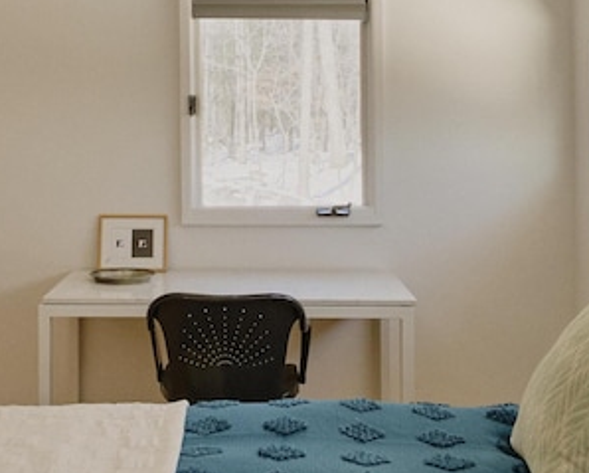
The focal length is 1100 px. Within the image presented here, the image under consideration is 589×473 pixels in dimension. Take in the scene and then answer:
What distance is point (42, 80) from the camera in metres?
4.23

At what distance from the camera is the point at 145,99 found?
4208mm

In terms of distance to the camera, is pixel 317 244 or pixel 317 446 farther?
pixel 317 244

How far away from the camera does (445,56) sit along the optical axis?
415 centimetres

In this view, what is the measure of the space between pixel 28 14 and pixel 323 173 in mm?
1243

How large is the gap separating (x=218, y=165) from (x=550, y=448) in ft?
8.40

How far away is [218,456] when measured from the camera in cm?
212

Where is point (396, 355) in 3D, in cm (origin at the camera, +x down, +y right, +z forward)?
(39, 34, 362)

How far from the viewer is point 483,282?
13.8 feet

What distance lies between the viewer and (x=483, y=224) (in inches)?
165

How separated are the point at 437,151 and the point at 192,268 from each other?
104 cm

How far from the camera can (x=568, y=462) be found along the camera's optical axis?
1813mm

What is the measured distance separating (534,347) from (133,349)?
155 cm

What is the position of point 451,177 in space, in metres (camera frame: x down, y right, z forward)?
(-0.23, 0.61, 4.19)

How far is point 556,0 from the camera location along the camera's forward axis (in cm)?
412

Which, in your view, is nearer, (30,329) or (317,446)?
(317,446)

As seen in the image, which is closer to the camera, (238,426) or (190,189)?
(238,426)

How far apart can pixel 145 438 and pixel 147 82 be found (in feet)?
7.37

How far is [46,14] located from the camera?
4203 millimetres

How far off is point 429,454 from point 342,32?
94.5 inches

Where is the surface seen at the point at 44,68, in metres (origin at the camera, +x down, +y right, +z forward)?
(-0.63, -0.93, 4.22)
